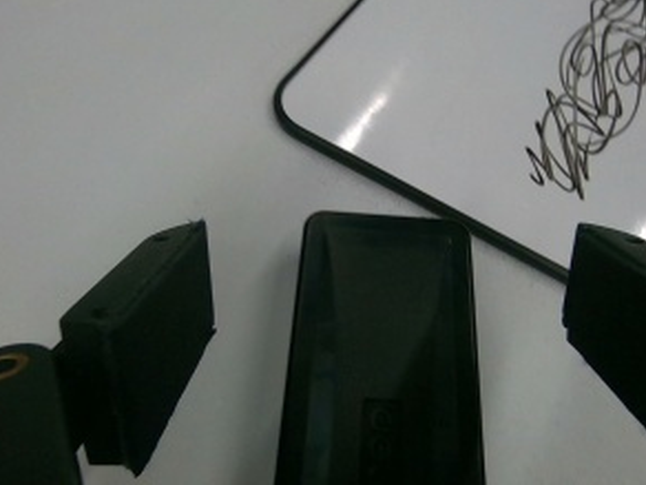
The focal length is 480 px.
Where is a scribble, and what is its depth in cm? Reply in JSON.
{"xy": [591, 80], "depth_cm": 20.4}
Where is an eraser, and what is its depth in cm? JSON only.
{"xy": [381, 342], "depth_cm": 12.5}
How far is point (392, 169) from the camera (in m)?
0.18
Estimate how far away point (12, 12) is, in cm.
21.9
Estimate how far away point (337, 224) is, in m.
0.14
